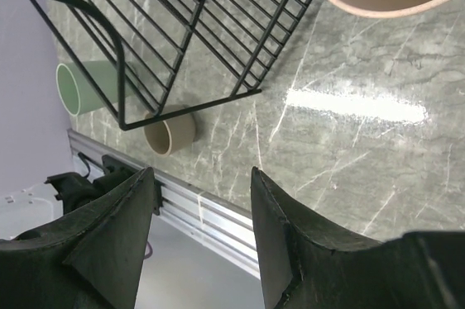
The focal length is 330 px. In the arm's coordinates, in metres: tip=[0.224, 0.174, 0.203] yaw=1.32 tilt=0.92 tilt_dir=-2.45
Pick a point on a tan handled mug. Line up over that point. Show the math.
Tan handled mug: at (170, 130)
Spot straight below the gripper: (375, 97)
Error right in the picture ≈ -0.214 m
Error up in the picture ≈ -0.074 m
Picture right, in the arm's axes = (cos(yaw), sin(yaw)) = (cos(1.32), sin(1.32)) = (0.248, 0.969)
Picture up, in the arm's axes = (-sin(yaw), cos(yaw)) = (-0.969, 0.248)
Move = error right × picture right + error up × picture up = -0.214 × (0.248, 0.969) + (-0.074) × (-0.969, 0.248) = (0.019, -0.226) m
New position = tip + move = (0.224, 0.174) + (0.019, -0.226) = (0.243, -0.052) m
Length of the move = √(0.019² + (-0.226)²) = 0.227 m
Lined up already (within 0.02 m)? 0.227 ≥ 0.02, so no
